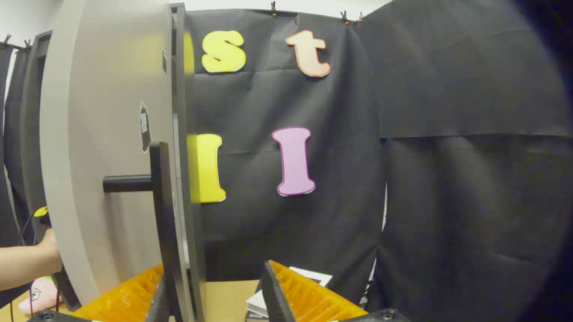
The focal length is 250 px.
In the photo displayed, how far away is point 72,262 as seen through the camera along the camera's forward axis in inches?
3.05

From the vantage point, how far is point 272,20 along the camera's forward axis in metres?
0.858

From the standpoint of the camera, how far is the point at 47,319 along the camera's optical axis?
0.036m

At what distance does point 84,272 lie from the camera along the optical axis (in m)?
0.080

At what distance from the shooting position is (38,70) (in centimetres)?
27.4

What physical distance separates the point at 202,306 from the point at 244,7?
1185 millimetres

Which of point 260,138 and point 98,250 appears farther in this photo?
point 260,138

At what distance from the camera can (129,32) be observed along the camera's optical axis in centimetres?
15.4

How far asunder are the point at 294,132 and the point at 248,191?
11.33 inches

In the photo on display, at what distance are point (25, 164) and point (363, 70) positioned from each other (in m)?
1.118

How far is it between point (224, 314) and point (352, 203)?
2.059 feet

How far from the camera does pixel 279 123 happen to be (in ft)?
2.837

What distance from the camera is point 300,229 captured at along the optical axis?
873 millimetres

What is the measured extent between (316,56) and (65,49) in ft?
3.065

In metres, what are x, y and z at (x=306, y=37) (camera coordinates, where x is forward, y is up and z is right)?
(0.875, 0.564, 0.119)

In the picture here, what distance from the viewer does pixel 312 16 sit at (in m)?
0.882

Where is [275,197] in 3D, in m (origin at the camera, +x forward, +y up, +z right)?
(0.853, -0.146, -0.038)

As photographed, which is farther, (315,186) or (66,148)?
(315,186)

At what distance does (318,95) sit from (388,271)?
2.813 ft

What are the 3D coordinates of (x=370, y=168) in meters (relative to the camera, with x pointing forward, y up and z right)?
(0.912, -0.027, 0.331)
